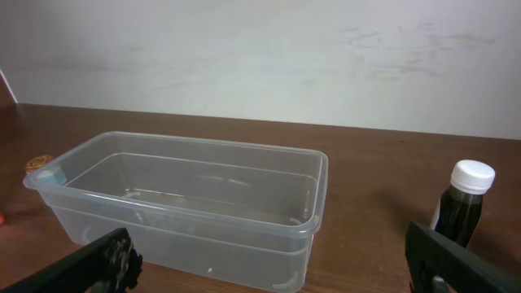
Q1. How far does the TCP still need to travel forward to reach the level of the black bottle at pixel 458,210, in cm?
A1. I'd say 13.4 centimetres.

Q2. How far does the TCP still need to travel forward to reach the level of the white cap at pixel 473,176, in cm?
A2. I'd say 13.8 centimetres.

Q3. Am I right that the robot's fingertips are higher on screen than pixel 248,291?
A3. Yes.

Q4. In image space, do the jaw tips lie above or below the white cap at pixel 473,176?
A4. In the photo, the jaw tips are below the white cap at pixel 473,176.

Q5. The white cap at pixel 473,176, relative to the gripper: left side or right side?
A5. right

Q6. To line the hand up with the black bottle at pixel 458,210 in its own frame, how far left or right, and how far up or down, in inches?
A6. It's 7.6 inches to the right and 3.6 inches down in the gripper's frame.

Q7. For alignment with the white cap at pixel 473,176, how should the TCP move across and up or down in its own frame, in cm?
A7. The in-plane displacement from the gripper axis to the white cap at pixel 473,176 amounts to 19.8 centimetres to the right and 5.5 centimetres down.

